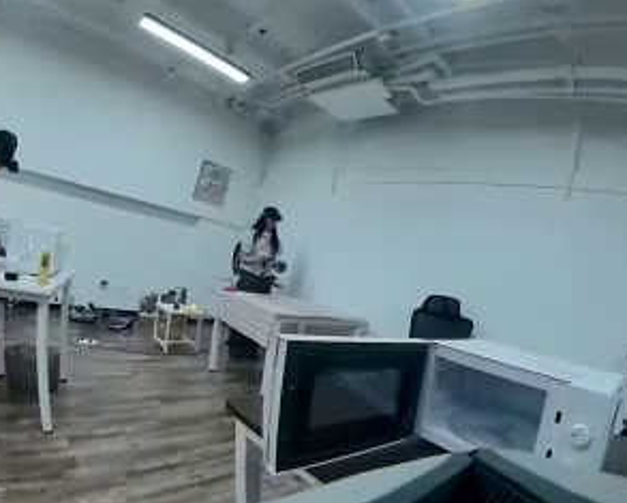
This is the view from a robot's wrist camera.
**Question:** Distance, the spot at x=510, y=285 to the microwave at x=516, y=397 (m)? Reply in plain English.
**Answer:** I get 1.65 m.

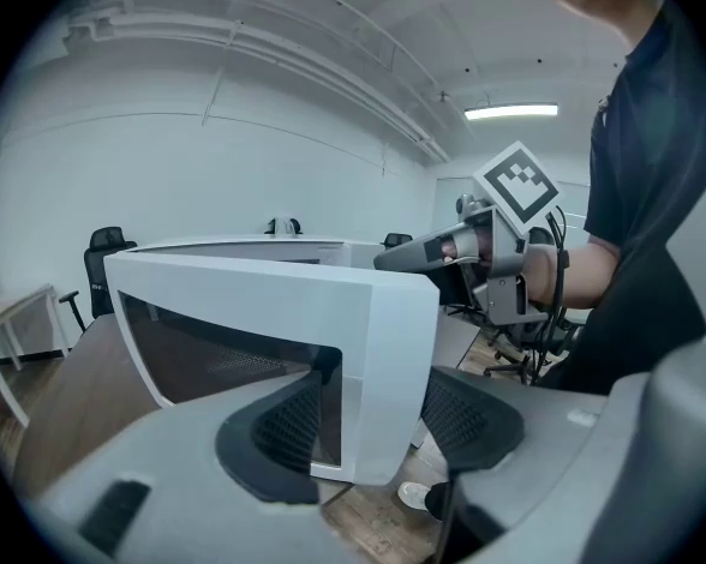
**Question:** Distance, the spot at x=485, y=145 to the spot at x=250, y=151 (m)? Reply in plain English.
**Answer:** I get 3.86 m.

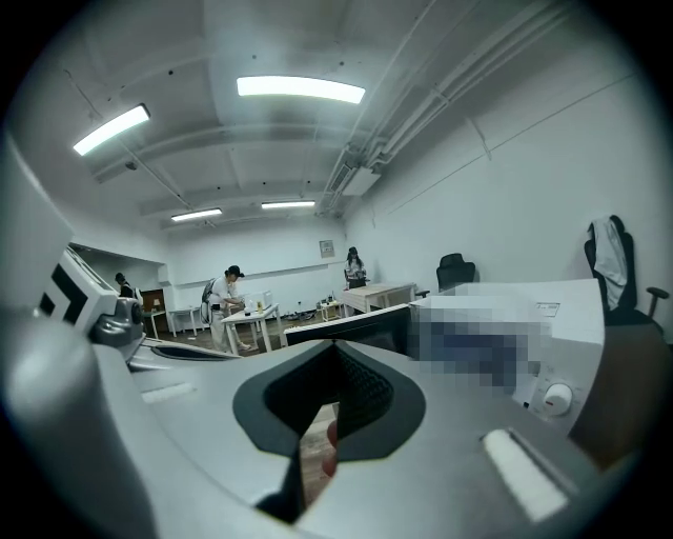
**Question:** Distance, the spot at x=270, y=297 to the door at x=347, y=326 (m)? Reply in plain English.
**Answer:** I get 2.39 m.

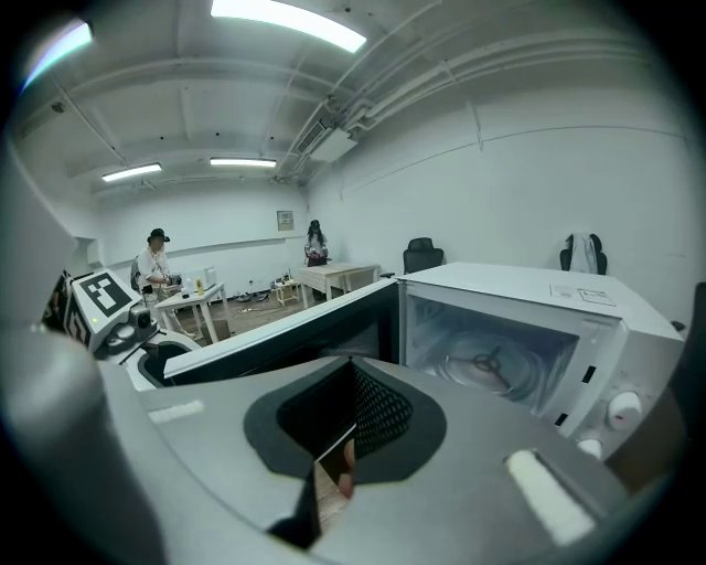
**Question:** Distance, the spot at x=407, y=259 to the spot at x=228, y=223 (m)? Reply in plain English.
**Answer:** I get 4.16 m.

